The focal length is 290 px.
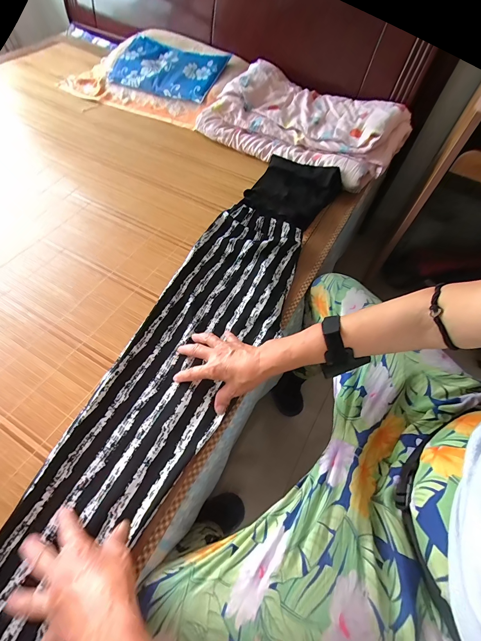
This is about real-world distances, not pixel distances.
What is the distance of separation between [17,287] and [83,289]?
0.427 feet

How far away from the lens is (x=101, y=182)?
790 millimetres

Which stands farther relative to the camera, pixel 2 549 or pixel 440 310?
pixel 2 549

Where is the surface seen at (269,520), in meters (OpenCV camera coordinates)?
(0.039, 0.269, 0.391)

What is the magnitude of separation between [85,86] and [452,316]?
133.6 centimetres

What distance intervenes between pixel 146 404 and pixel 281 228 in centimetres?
45.0

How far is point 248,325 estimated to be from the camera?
0.558 metres

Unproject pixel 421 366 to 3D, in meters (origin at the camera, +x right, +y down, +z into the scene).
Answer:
(0.296, 0.076, 0.477)

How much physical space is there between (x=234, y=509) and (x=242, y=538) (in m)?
0.464

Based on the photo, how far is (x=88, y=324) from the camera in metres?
0.554

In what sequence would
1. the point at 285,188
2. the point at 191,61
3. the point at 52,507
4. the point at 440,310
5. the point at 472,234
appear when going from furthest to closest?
the point at 472,234 > the point at 191,61 > the point at 285,188 > the point at 52,507 > the point at 440,310

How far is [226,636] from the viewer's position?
31.2 centimetres

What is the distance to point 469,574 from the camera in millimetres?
250

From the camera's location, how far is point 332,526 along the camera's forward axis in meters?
0.365

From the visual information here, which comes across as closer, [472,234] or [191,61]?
[191,61]

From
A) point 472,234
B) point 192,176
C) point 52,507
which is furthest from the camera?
point 472,234

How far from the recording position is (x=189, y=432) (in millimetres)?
459

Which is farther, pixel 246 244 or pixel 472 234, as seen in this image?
pixel 472 234

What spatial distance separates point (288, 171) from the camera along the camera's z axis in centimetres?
77.6

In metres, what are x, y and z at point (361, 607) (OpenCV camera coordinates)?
(0.133, 0.316, 0.320)

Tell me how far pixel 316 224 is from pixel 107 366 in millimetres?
542

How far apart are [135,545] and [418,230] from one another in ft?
4.063

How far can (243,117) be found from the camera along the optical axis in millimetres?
805
